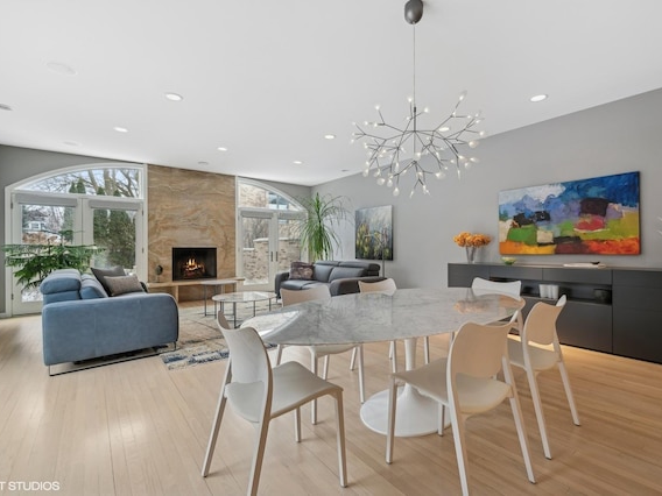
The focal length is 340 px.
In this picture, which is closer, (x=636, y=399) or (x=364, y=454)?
(x=364, y=454)

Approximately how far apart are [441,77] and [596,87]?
62.1 inches

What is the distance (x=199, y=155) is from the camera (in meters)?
5.80

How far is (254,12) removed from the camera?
7.38 ft

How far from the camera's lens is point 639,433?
1943mm

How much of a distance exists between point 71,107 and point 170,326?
267cm

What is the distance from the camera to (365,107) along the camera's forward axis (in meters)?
3.80

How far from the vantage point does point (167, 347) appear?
3.75m

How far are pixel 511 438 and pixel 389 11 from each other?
2.74 meters

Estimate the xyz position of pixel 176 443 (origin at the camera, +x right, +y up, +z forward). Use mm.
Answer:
(-879, -1114, 1955)

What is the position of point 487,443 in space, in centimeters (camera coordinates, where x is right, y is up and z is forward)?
(88, -110, 190)

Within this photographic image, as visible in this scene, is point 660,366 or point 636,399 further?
point 660,366

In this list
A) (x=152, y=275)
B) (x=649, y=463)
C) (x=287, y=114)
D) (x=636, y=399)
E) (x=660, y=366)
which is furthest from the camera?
(x=152, y=275)

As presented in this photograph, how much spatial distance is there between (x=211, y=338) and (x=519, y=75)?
4.23m

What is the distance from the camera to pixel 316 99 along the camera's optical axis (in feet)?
11.8

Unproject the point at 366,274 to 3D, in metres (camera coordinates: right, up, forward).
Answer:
(0.60, -0.44, 5.64)

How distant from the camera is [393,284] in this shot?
3154 millimetres

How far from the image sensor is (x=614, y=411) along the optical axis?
2.20 meters

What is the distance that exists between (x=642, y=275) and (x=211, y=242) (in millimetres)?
6747

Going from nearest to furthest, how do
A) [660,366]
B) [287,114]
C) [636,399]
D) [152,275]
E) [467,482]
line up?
[467,482]
[636,399]
[660,366]
[287,114]
[152,275]

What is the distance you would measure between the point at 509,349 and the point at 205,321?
4.12 meters

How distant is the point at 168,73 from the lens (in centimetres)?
306
